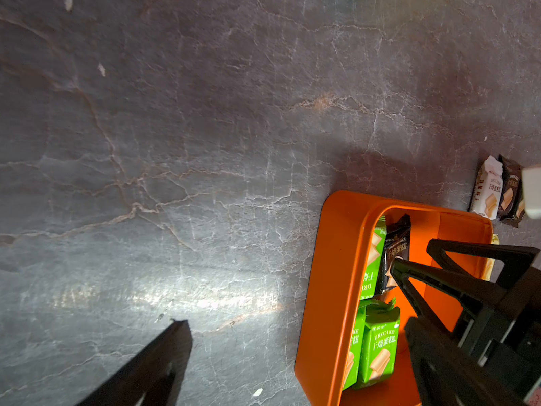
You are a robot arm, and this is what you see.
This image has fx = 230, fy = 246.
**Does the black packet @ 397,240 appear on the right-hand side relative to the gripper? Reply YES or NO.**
YES.

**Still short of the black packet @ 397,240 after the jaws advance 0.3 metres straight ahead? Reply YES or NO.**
NO.

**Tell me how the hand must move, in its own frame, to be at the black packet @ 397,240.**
0.096 metres right, 0.043 metres down, 0.119 metres forward.

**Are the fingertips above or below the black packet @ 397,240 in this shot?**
Below.

